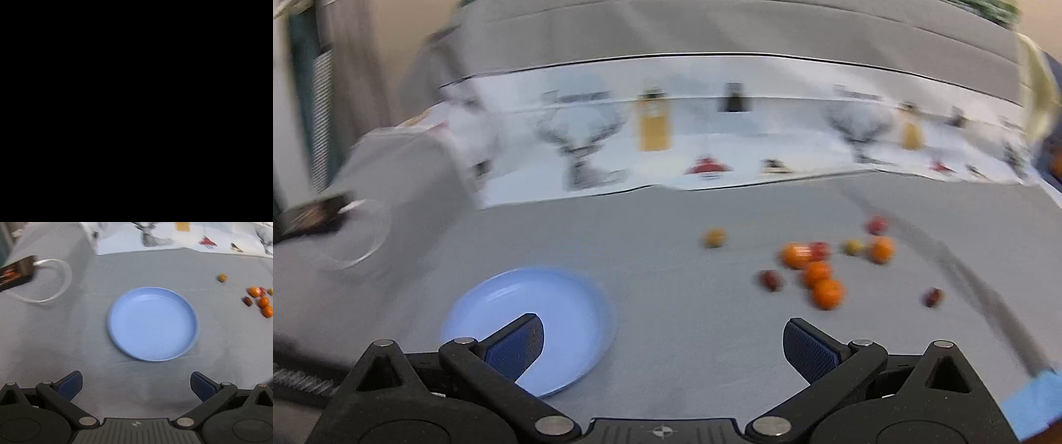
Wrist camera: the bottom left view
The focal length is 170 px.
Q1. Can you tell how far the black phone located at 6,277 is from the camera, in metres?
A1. Its depth is about 0.236 m.

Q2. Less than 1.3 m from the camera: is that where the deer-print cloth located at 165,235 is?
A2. yep

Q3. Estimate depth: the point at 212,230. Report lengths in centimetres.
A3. Approximately 55.9 cm.

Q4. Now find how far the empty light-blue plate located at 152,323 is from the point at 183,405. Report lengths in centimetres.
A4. About 19.3 cm.

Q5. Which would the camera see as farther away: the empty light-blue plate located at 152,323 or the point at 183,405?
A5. I'd go with the empty light-blue plate located at 152,323.

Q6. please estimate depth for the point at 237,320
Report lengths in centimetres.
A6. 38.4 cm.

